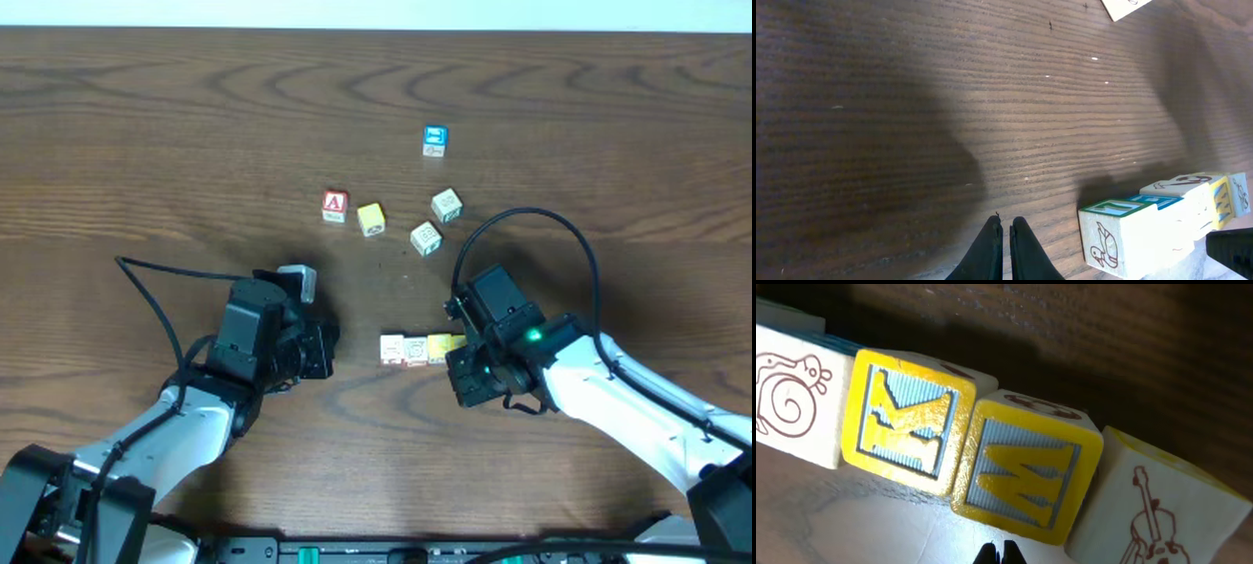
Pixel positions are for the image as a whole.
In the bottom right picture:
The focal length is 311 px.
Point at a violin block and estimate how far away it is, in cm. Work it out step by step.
Location: (1160, 522)
Opposite edges: (1089, 493), (1216, 550)
Apparent size = sqrt((1216 - 1089)^2 + (550 - 493)^2) = 139 px
Physical size: about 3.0 cm
Depth = focal length * physical size / apparent size = 311 * 3.0 / 139 = 6.7 cm
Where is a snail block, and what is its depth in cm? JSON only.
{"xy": [787, 405], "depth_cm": 7.8}
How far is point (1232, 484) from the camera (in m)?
0.092
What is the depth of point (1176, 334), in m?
0.084
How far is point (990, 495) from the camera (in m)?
0.073
